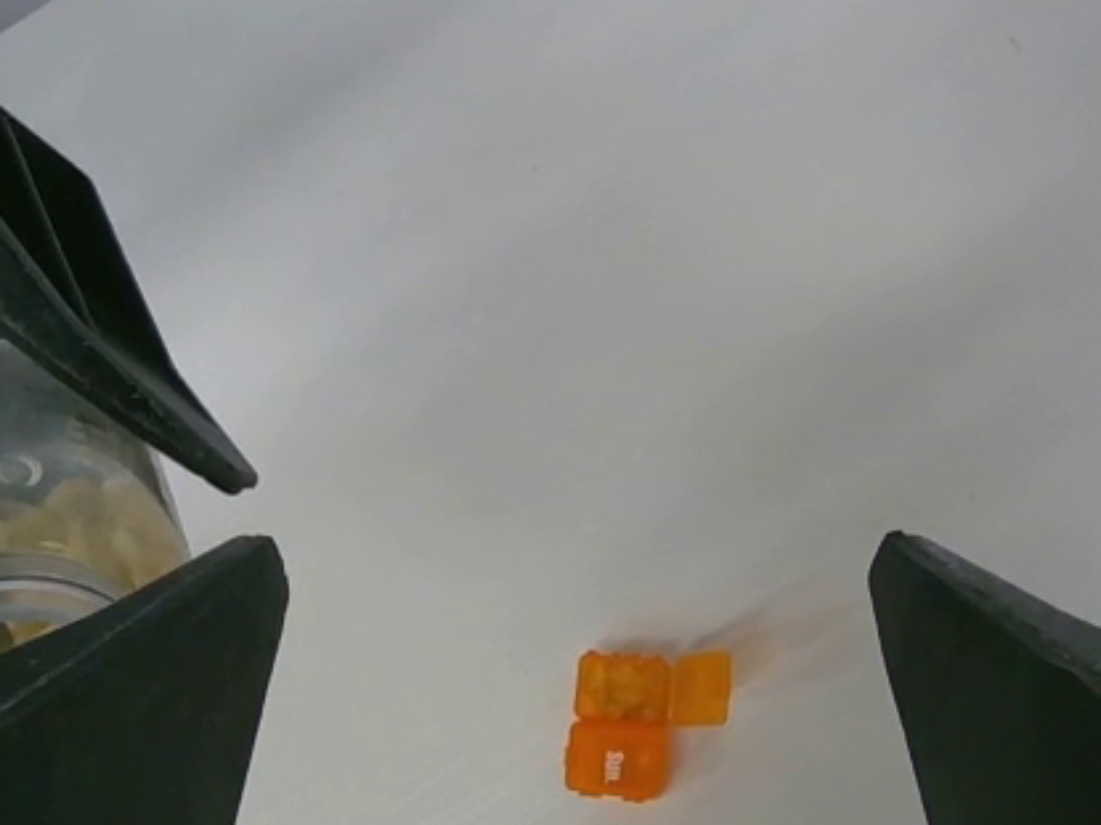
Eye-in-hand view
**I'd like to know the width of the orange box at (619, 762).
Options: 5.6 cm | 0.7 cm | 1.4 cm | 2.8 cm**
2.8 cm

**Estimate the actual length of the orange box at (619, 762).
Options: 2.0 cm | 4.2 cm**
4.2 cm

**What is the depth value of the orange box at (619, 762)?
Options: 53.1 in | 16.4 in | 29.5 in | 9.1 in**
16.4 in

